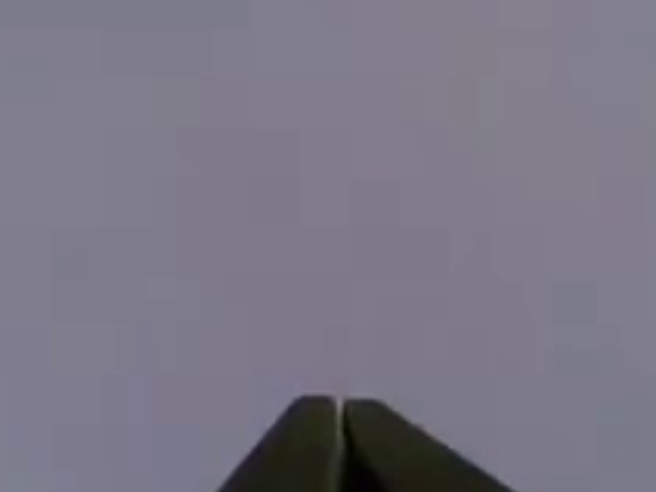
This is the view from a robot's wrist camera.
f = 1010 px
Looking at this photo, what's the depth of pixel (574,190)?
6.4 inches from the camera.
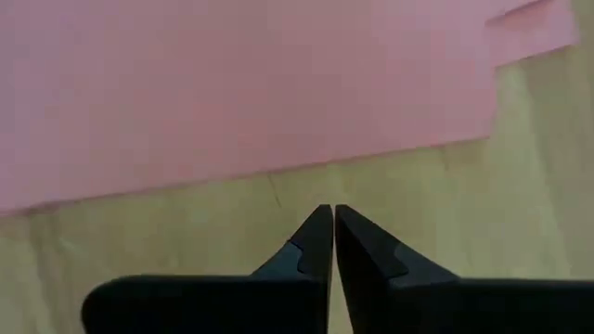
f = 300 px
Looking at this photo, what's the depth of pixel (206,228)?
4.6 inches from the camera.
